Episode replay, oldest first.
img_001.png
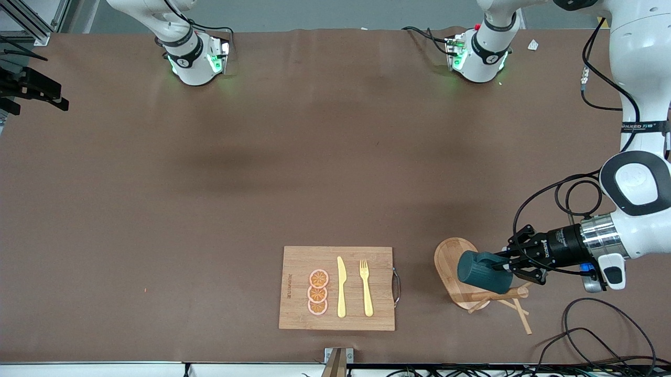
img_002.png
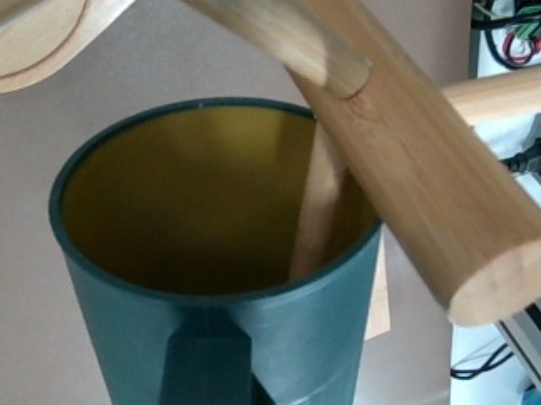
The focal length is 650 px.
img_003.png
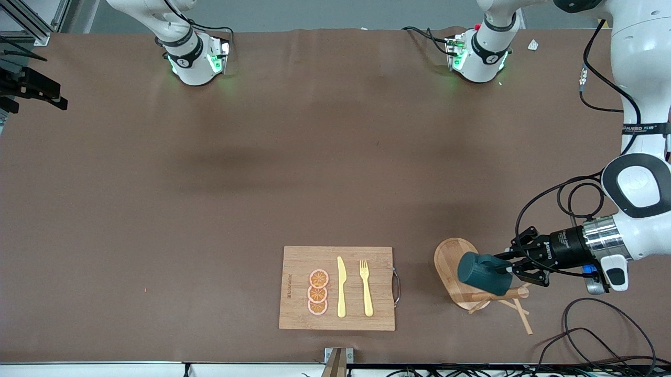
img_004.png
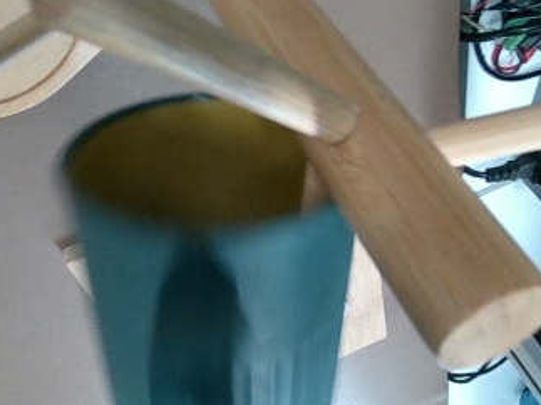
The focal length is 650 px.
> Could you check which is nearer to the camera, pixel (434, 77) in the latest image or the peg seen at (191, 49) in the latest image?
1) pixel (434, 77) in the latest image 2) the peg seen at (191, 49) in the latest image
2)
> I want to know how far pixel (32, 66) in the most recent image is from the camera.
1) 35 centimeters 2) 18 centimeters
1)
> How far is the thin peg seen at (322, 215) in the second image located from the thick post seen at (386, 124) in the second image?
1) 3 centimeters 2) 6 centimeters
1)
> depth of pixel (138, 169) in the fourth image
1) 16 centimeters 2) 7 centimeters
1)
